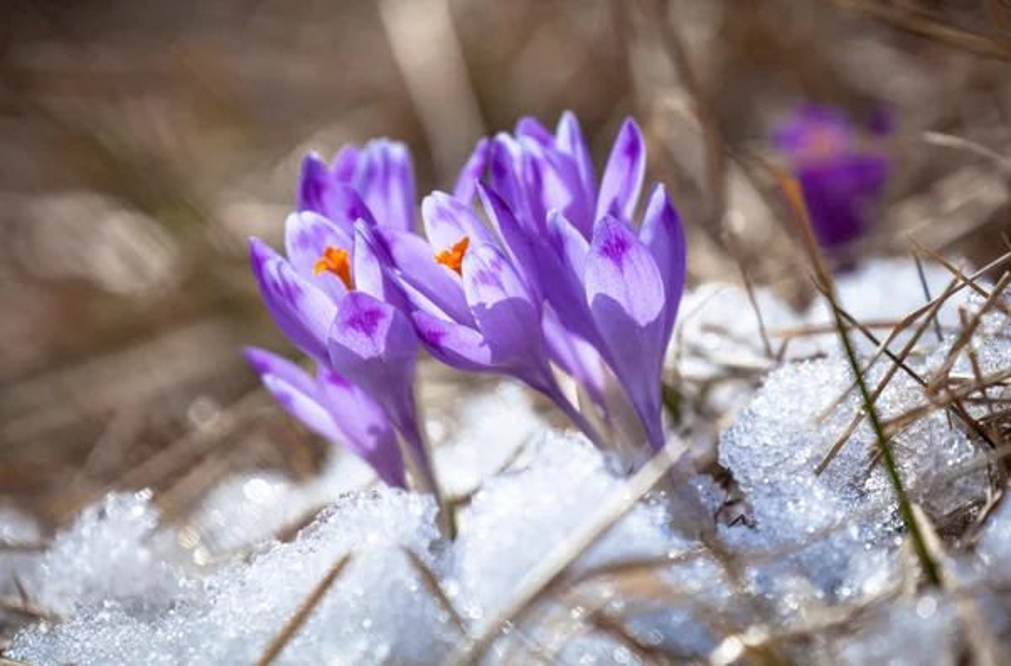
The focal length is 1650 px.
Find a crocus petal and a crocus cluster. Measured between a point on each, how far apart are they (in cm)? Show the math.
Crocus petal: pixel (629, 316), depth ≈ 27.8 cm
Crocus cluster: pixel (472, 285), depth ≈ 27.1 cm
Offset across the image ≈ 2.7 cm
Depth offset = 27.8 − 27.1 = 0.7 cm
Total distance = √(offset across the image² + depth offset²) = √(2.7² + 0.7²) = 2.8 cm
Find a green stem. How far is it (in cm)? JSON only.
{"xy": [887, 449], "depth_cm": 25.4}
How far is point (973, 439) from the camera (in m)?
0.286
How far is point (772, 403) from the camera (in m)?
0.298
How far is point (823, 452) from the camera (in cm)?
28.9
